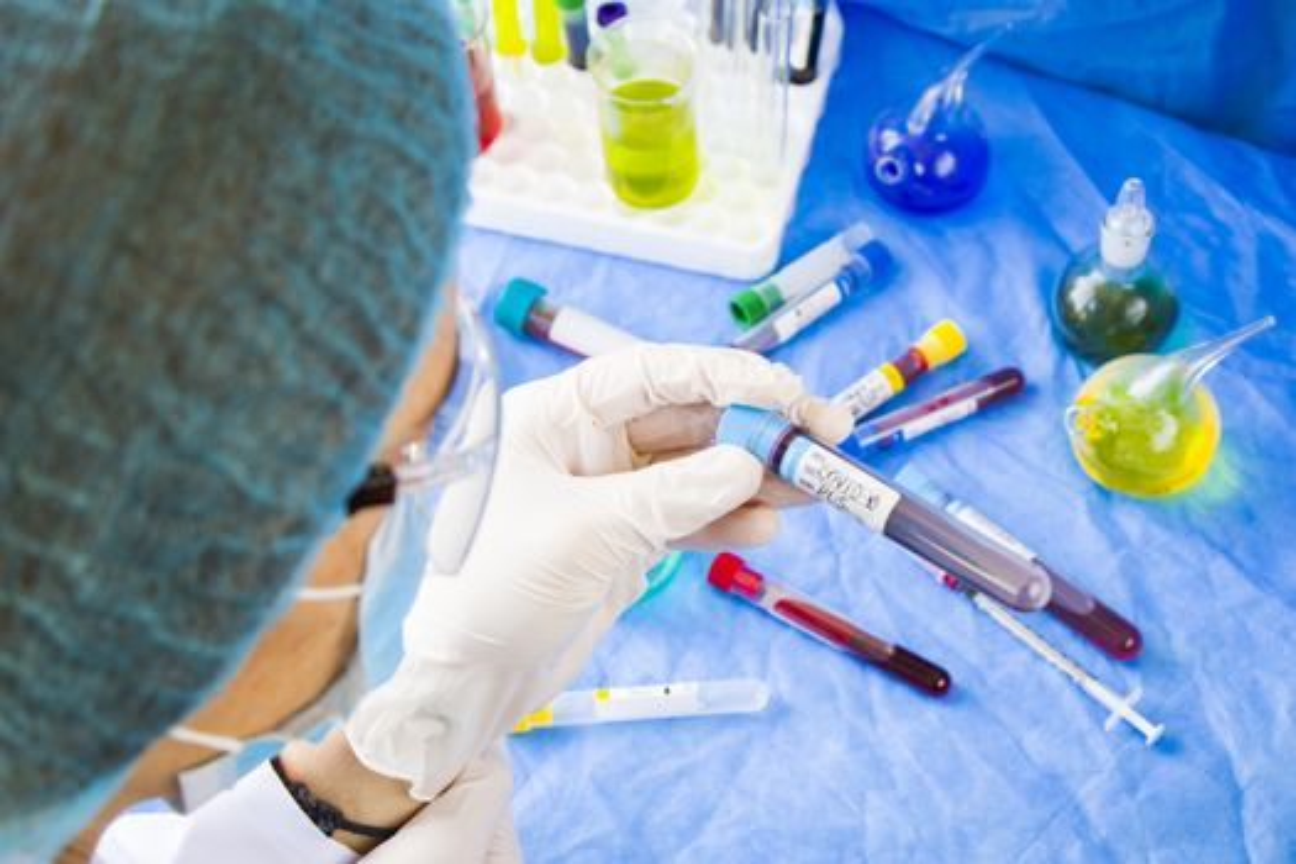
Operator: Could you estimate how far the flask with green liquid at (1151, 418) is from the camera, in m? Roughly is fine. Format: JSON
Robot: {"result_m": 0.75}
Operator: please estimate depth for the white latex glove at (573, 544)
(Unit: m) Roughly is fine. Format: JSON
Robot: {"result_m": 0.67}
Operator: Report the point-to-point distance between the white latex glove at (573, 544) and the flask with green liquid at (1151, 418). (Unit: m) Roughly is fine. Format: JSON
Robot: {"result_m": 0.24}
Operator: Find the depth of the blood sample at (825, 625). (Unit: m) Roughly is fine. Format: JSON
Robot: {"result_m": 0.74}
